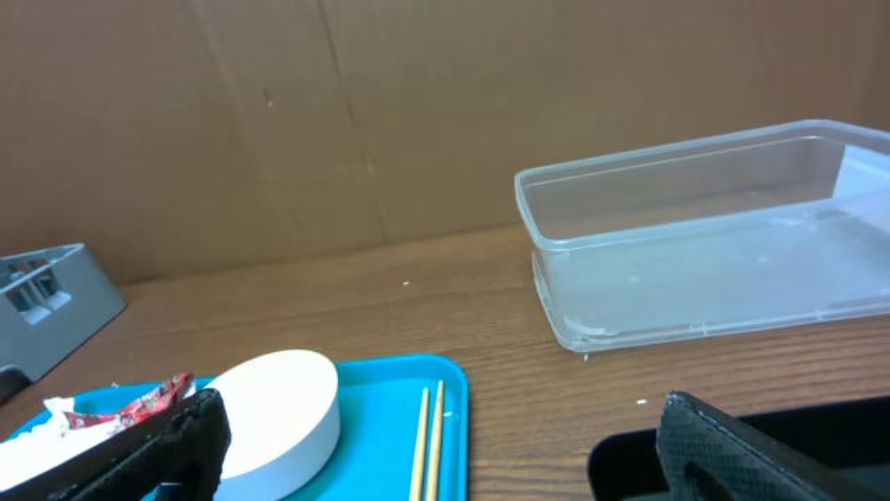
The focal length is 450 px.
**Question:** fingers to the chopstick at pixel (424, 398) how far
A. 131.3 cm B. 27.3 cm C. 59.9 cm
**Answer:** B

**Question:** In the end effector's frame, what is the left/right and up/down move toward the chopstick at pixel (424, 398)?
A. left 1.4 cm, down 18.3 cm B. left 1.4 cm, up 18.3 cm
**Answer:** A

